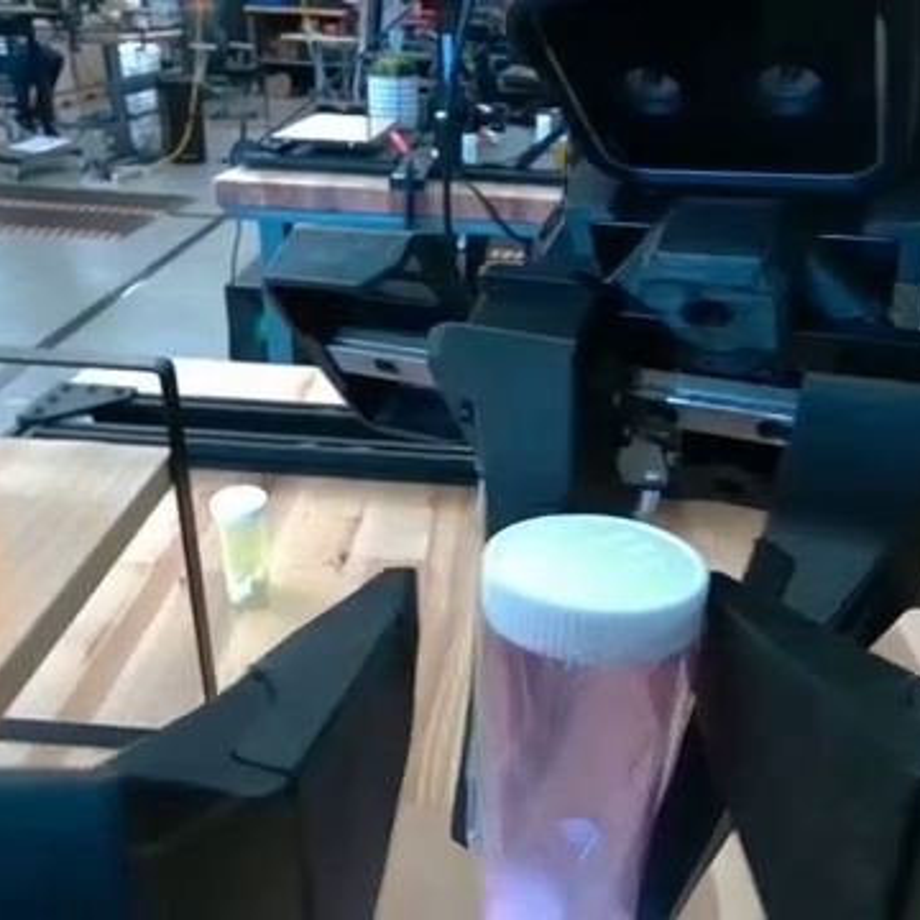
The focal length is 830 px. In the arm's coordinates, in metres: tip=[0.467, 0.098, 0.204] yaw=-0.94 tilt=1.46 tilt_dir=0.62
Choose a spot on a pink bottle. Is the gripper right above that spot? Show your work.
Pink bottle: pixel (568, 765)
Spot straight below the gripper: (567, 611)
Error right in the image ≈ 0.000 m
Error up in the image ≈ -0.014 m
Image right, in the arm's axes = (cos(yaw), sin(yaw)) = (cos(-0.94), sin(-0.94)) = (0.590, -0.808)
Image up, in the arm's axes = (-sin(yaw), cos(yaw)) = (0.808, 0.590)
Move = error right · image right + error up · image up = 0.000 · (0.590, -0.808) + (-0.014) · (0.808, 0.590) = (-0.011, -0.008) m
Goal = tip + move = (0.467, 0.098) + (-0.011, -0.008) = (0.456, 0.090) m
Distance to move = √((-0.011)² + (-0.008)²) = 0.014 m
Lined up (within 0.02 m)? 0.014 < 0.02, so yes
